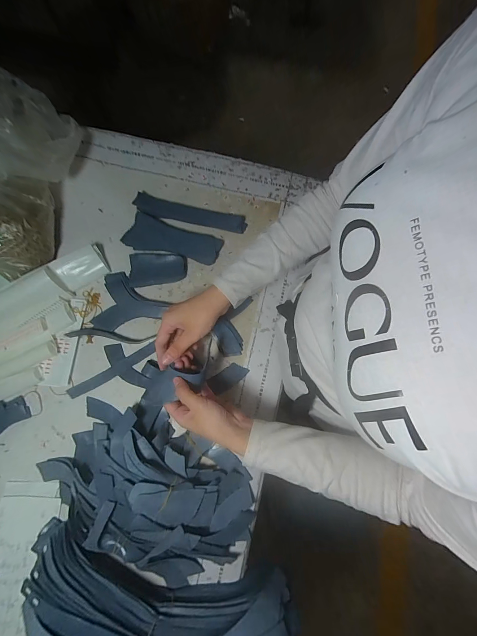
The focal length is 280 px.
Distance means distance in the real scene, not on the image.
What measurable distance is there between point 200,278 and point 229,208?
0.479ft

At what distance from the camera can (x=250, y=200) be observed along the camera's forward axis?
52.4 cm

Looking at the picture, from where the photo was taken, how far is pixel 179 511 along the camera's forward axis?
38.3cm

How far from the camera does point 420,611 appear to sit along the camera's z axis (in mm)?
1329

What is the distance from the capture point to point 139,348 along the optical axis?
18.62 inches

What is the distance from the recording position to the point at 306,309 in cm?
33.1

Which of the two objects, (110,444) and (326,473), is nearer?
(326,473)

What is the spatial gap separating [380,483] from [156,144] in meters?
0.642

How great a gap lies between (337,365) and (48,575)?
439 mm

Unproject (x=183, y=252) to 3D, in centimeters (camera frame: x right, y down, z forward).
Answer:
(-9.9, -11.8, 50.3)

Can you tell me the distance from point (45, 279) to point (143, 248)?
0.163 metres

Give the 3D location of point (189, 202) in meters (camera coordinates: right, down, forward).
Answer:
(-0.092, -0.217, 0.523)

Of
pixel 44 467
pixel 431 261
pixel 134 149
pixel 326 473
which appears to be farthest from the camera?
pixel 134 149

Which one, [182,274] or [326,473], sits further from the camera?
[182,274]

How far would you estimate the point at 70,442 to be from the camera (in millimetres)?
445

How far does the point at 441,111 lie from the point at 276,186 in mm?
364

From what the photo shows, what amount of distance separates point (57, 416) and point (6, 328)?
0.536ft

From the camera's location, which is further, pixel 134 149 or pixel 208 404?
pixel 134 149

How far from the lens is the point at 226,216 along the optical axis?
50.8cm

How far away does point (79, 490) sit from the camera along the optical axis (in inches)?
15.75

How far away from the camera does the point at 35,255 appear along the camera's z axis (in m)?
0.456

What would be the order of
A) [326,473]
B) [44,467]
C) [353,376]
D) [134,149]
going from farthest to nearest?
1. [134,149]
2. [44,467]
3. [326,473]
4. [353,376]

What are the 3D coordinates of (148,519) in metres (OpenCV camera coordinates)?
(-0.124, 0.276, 0.380)
